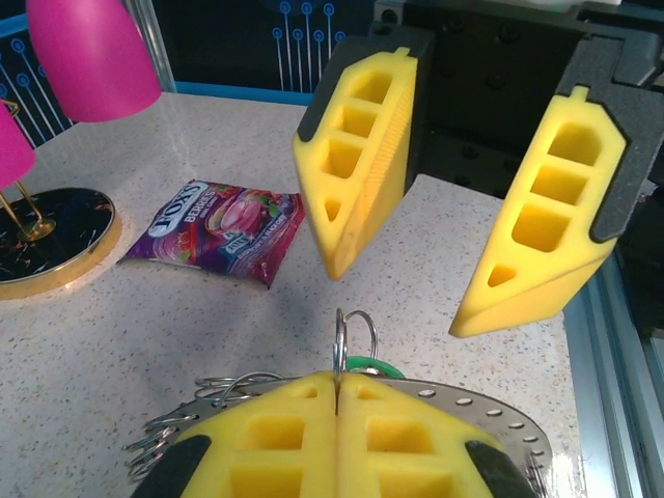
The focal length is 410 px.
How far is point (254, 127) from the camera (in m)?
0.615
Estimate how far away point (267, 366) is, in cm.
31.6
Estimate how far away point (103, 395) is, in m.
0.301
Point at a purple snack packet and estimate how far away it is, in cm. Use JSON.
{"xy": [222, 228], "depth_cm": 39.4}
